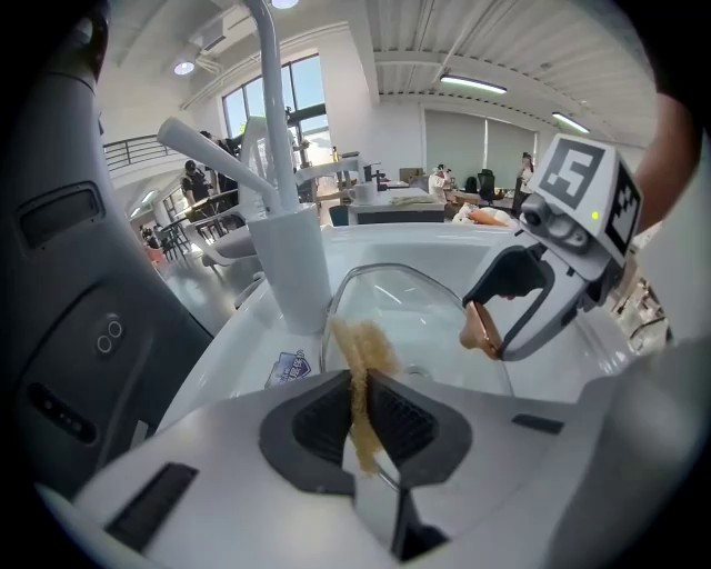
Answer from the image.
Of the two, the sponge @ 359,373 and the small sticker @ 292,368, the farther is the small sticker.
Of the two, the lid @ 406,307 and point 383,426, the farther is the lid @ 406,307.
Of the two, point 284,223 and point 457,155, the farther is point 457,155.
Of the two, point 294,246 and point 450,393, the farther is point 294,246.
